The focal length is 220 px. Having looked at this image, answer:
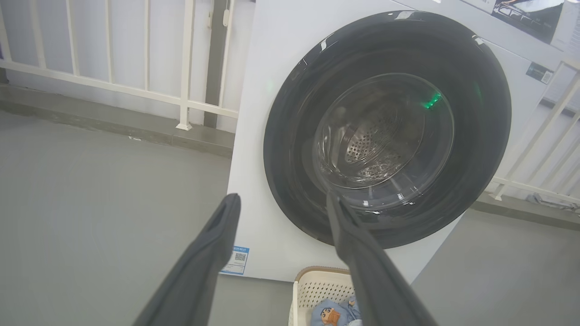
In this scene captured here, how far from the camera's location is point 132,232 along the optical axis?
698 millimetres

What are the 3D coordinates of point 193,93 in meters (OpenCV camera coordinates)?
(-0.555, -0.470, 1.280)

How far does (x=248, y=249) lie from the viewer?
22.84 inches

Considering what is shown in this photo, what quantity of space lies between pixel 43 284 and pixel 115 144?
82.7 centimetres

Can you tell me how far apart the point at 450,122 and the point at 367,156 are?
175mm

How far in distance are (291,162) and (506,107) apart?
410 mm

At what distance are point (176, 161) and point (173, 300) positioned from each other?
47.91 inches

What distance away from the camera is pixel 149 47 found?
3.771 ft

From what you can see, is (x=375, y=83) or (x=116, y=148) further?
(x=116, y=148)

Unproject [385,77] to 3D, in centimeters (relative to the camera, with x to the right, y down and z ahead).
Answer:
(17.4, -17.8, 40.6)

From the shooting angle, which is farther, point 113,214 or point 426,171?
point 113,214

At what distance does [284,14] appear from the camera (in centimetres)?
35.5

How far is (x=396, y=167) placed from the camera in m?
0.54

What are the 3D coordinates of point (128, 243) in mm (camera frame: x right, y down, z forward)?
(-480, 205, 657)

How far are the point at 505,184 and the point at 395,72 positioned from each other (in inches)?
71.62

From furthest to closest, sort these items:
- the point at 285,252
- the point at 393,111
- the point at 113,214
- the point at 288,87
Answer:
the point at 113,214 > the point at 285,252 > the point at 393,111 > the point at 288,87

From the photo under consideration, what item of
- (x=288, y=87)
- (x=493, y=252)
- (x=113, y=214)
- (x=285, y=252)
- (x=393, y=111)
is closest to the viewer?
(x=288, y=87)

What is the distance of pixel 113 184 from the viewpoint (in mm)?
870

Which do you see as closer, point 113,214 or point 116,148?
point 113,214

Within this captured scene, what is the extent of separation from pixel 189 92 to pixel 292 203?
3.613 ft

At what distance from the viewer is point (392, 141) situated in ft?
1.66

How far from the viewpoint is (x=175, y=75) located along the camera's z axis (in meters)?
1.22

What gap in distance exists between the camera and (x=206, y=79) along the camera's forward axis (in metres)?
1.24
